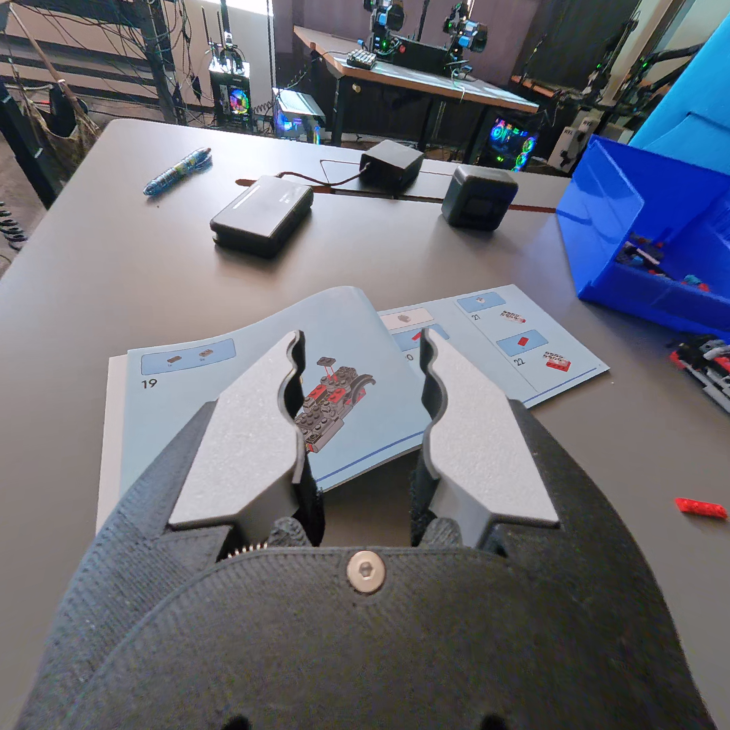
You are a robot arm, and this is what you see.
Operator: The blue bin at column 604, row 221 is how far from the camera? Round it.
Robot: 0.34 meters
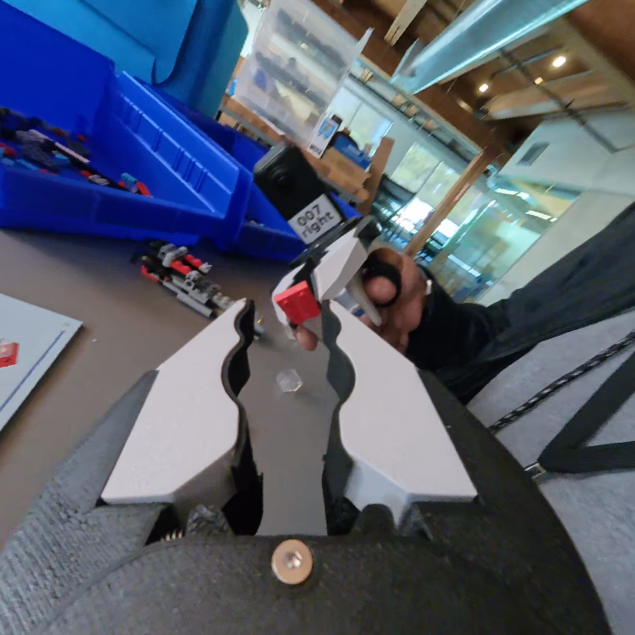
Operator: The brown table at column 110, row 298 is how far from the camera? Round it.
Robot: 0.24 meters
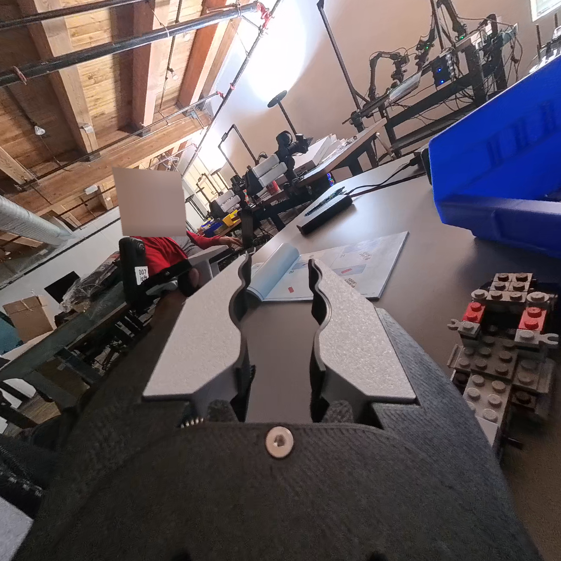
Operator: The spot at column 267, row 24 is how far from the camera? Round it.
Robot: 3.51 meters
